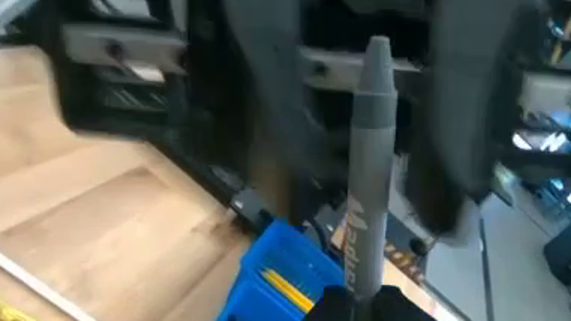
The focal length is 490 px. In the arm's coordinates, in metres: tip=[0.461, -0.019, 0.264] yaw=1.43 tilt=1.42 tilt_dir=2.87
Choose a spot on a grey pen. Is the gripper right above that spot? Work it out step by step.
Grey pen: at (366, 174)
Spot straight below the gripper: below the image
Error right in the image ≈ -0.022 m
Error up in the image ≈ -0.001 m
Image right, in the arm's axes = (cos(yaw), sin(yaw)) = (cos(1.43), sin(1.43)) = (0.140, 0.990)
Image up, in the arm's axes = (-sin(yaw), cos(yaw)) = (-0.990, 0.140)
Move = error right · image right + error up · image up = -0.022 · (0.140, 0.990) + (-0.001) · (-0.990, 0.140) = (-0.002, -0.022) m
Target = tip + move = (0.461, -0.019) + (-0.002, -0.022) = (0.459, -0.041) m
Length of the move = √((-0.002)² + (-0.022)²) = 0.022 m
Lined up (within 0.02 m)? 0.022 ≥ 0.02, so no
